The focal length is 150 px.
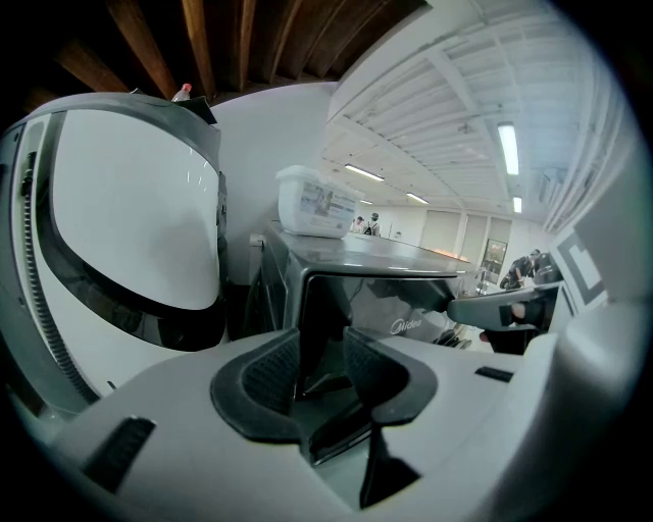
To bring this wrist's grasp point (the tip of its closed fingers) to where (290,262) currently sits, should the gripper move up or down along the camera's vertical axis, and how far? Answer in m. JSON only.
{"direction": "up", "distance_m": 0.047}

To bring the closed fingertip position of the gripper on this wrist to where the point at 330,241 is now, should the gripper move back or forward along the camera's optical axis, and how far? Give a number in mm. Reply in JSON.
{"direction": "forward", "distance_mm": 129}

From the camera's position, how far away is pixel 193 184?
0.19 metres

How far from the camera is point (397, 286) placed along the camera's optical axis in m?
0.13

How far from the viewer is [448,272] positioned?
0.15 meters

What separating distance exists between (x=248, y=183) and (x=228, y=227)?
0.45 metres

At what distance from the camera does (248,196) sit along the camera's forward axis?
126.0cm

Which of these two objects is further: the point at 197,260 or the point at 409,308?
the point at 197,260

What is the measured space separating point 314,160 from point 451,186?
3.98m

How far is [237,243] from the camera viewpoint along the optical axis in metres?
1.34

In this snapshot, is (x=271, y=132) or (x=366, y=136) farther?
(x=366, y=136)

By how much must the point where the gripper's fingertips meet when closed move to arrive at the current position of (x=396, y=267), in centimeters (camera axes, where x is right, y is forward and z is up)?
(5.6, 2.0, 4.3)

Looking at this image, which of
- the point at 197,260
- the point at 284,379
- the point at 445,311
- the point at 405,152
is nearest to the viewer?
the point at 284,379

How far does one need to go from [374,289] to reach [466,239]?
20.679ft

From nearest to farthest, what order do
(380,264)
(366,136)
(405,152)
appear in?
(380,264) < (366,136) < (405,152)

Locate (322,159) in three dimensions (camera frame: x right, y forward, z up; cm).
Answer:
(-2.9, 362.1, 249.9)

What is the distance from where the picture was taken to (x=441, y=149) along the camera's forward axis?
1985 millimetres

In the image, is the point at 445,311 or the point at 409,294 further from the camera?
the point at 445,311

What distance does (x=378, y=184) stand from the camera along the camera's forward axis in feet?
14.72

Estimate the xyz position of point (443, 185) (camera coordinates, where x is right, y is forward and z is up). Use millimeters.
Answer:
(3147, 3257, 1866)

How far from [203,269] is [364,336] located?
1.007 feet

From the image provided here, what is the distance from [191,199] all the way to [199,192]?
2.5 cm

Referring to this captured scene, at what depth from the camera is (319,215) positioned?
0.25 m

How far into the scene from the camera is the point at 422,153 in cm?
234.8

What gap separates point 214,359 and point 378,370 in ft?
0.29

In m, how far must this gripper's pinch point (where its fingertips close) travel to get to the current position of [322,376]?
0.06

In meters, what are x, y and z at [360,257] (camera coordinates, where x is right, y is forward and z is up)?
(0.035, 0.143, -0.002)
